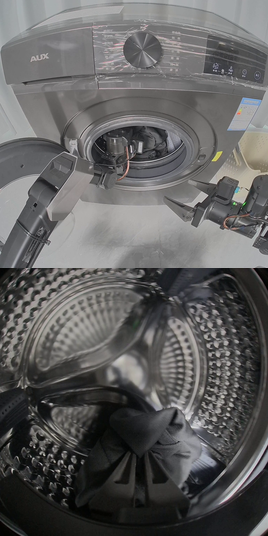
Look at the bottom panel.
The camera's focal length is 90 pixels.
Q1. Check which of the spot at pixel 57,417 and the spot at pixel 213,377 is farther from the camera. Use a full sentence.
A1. Comparing how far the spot at pixel 57,417 and the spot at pixel 213,377 are from the camera, the farther is the spot at pixel 213,377.

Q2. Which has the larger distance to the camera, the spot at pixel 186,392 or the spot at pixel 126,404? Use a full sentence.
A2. Of the two, the spot at pixel 186,392 and the spot at pixel 126,404, the farther is the spot at pixel 186,392.

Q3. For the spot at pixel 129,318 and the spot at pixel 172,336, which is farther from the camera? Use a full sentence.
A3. Looking at the spot at pixel 129,318 and the spot at pixel 172,336, the one further back is the spot at pixel 172,336.

